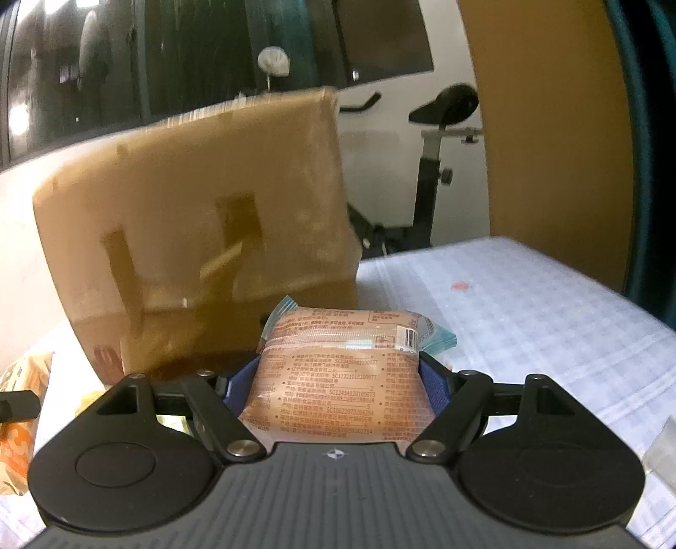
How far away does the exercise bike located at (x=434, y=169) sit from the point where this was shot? 85.4 cm
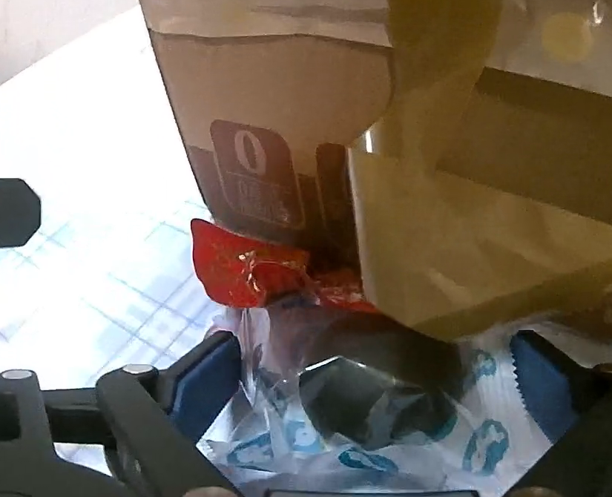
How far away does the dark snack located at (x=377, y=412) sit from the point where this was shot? 11.5 cm
